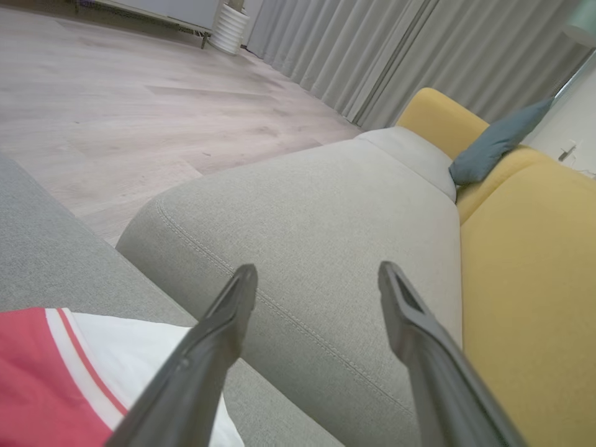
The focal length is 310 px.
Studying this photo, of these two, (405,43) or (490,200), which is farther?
(405,43)

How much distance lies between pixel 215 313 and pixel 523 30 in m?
3.616

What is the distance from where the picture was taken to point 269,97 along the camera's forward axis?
254.6cm

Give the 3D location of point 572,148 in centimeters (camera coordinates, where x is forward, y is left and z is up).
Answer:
(156.3, -147.3, 41.0)

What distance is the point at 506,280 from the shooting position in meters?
0.583

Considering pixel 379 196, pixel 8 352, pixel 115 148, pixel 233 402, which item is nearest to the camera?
pixel 8 352

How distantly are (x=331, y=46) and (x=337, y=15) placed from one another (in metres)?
0.278

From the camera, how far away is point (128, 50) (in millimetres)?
1887

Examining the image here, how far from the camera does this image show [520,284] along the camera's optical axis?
1.756 ft

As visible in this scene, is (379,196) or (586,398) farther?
(379,196)

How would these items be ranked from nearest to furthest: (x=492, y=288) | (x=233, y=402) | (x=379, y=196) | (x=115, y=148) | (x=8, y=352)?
1. (x=8, y=352)
2. (x=233, y=402)
3. (x=492, y=288)
4. (x=379, y=196)
5. (x=115, y=148)

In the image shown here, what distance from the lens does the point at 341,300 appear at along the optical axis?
1.378ft

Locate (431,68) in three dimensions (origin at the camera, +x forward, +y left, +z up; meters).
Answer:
(2.987, -1.292, 1.494)

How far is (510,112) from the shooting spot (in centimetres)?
278.5

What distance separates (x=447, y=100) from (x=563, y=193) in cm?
197.1

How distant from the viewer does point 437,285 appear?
59.1cm

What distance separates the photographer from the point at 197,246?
0.421 m

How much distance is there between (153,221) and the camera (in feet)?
1.445

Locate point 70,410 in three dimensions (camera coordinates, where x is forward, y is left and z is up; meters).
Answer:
(0.173, 0.134, -0.110)

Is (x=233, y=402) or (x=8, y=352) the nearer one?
(x=8, y=352)

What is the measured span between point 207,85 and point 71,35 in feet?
2.364

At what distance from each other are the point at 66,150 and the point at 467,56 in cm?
322.5

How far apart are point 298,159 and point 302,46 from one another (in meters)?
3.209
